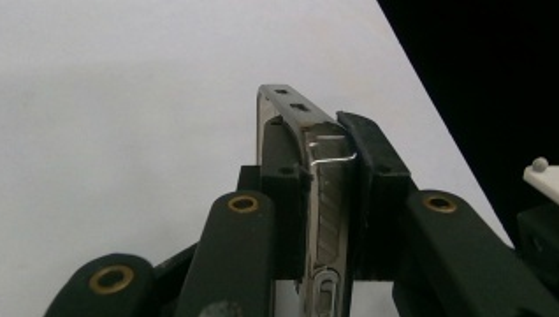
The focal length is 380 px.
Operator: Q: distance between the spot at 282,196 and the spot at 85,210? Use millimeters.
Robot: 146 millimeters.
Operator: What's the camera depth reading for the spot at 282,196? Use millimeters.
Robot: 81 millimeters.
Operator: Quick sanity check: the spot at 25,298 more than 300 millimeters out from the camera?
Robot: No.
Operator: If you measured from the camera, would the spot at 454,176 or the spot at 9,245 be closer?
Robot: The spot at 9,245.
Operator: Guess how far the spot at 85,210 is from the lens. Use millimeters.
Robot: 189 millimeters.
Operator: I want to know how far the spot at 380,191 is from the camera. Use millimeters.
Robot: 78 millimeters.
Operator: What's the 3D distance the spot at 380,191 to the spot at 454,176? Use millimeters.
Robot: 376 millimeters.
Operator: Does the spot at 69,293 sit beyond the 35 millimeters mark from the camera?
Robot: Yes.
